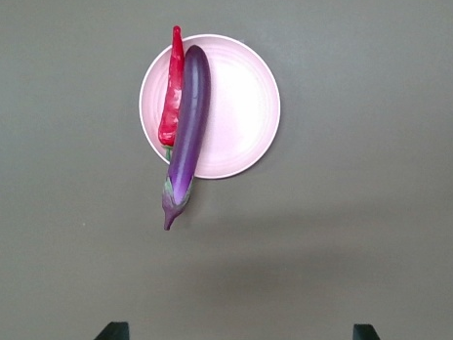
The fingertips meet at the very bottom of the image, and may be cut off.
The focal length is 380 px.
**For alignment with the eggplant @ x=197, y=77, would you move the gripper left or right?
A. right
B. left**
B

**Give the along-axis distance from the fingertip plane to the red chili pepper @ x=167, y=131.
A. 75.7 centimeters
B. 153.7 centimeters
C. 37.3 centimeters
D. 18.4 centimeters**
C

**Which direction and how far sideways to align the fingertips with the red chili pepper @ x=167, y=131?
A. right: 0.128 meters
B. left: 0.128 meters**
B

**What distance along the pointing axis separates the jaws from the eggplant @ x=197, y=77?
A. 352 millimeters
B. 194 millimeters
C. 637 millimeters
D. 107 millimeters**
A

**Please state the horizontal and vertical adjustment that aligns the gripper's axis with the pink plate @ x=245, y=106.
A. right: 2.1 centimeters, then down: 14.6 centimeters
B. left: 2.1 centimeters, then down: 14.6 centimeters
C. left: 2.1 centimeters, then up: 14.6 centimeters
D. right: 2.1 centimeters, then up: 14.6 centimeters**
C

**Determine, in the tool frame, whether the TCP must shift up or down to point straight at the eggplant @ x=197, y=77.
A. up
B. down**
A

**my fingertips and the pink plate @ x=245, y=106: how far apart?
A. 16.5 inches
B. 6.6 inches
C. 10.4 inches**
A

